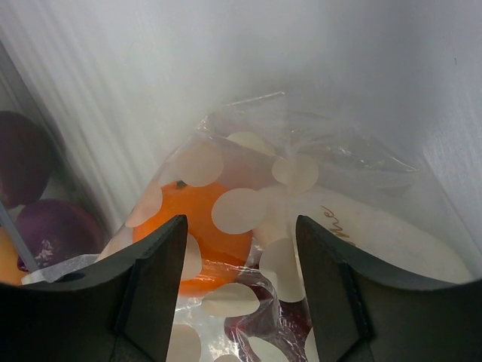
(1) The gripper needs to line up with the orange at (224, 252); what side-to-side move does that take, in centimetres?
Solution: Left: 0.8 centimetres
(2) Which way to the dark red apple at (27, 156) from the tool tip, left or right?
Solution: Left
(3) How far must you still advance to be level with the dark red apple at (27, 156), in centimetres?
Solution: 10.1 centimetres
